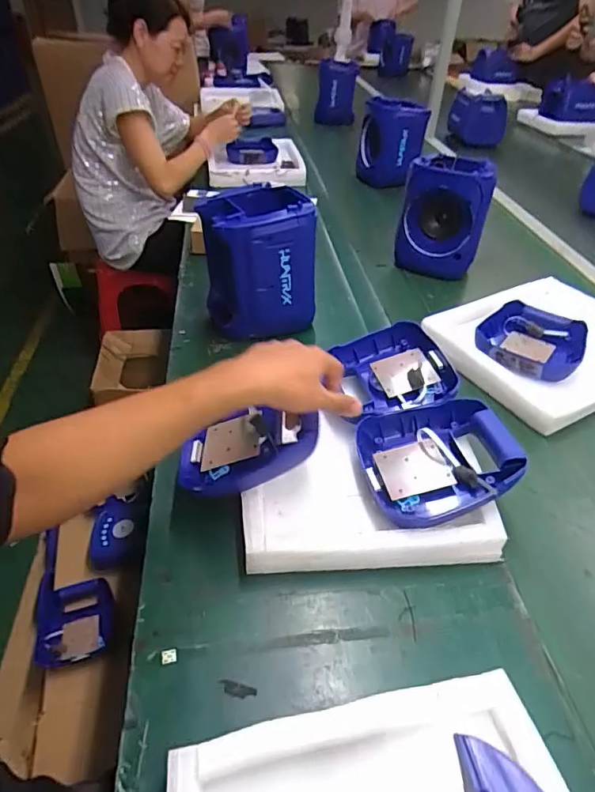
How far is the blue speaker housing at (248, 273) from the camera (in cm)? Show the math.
Edges: (255, 185), (255, 341)
True span ≈ 27.0 cm
Span in the image = 341 - 185 = 156 px
Focal length ≈ 510 px
Depth = focal length * true span / span in the image = 510 * 27.0 / 156 = 88.3 cm
